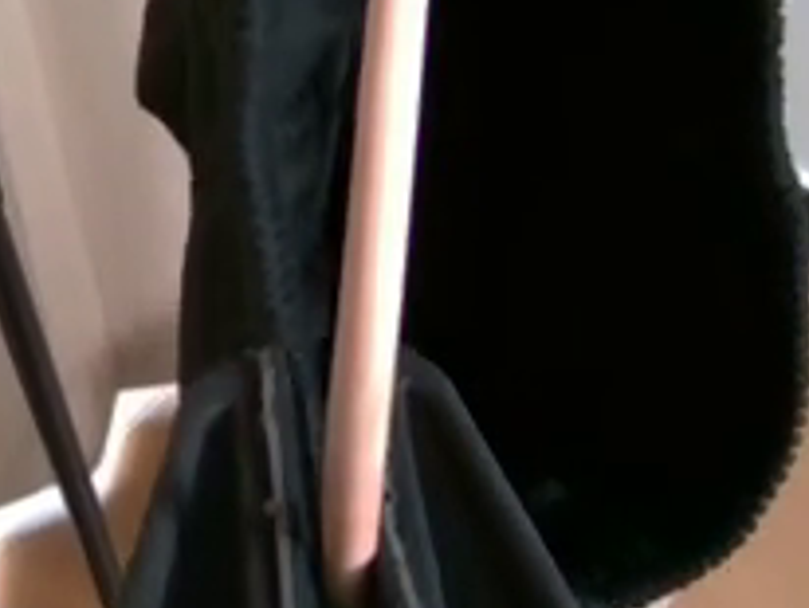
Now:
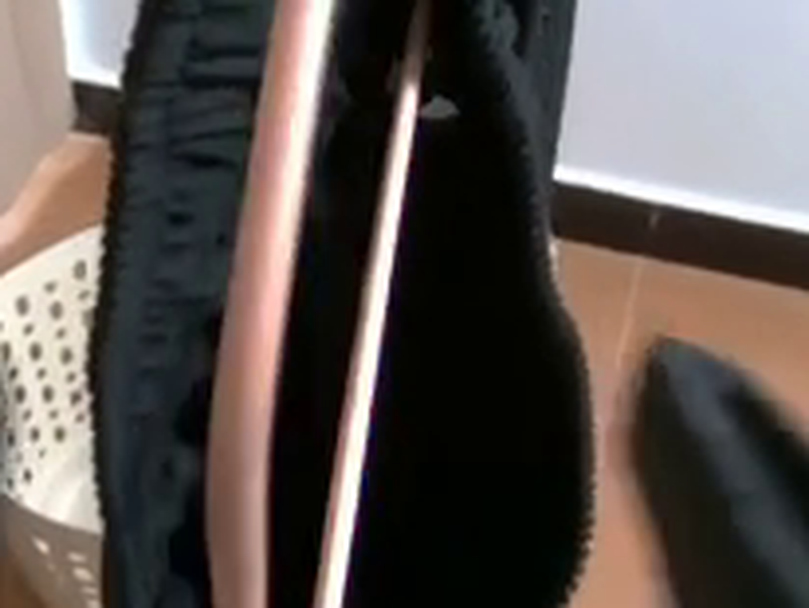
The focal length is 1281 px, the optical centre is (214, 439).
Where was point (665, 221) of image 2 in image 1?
out of view
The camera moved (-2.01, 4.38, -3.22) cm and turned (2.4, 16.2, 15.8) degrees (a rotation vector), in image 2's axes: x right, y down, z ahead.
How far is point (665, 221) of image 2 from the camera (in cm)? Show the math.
Same point in image 1: out of view, so can't triangulate
Depth ≈ 159.5 cm
